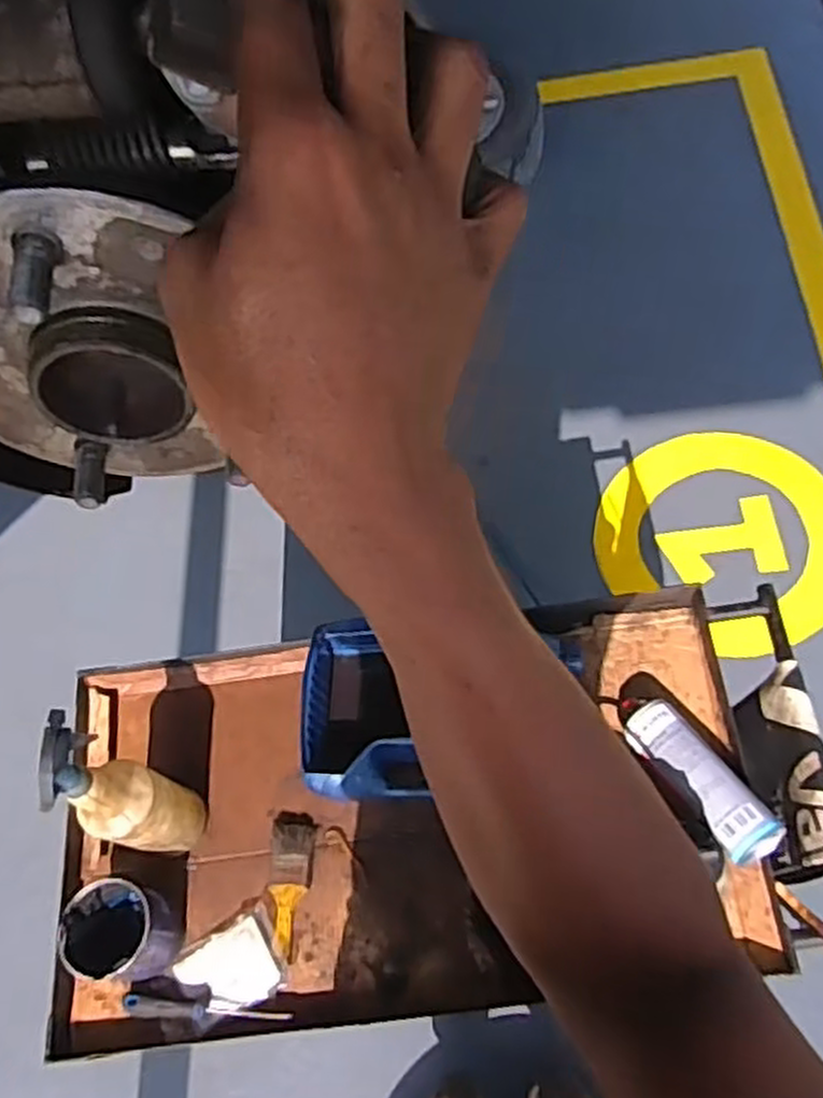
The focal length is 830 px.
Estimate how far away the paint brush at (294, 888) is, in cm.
97.8
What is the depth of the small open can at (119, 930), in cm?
92.8
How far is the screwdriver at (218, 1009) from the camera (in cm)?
92.4
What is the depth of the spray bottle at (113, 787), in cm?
90.2
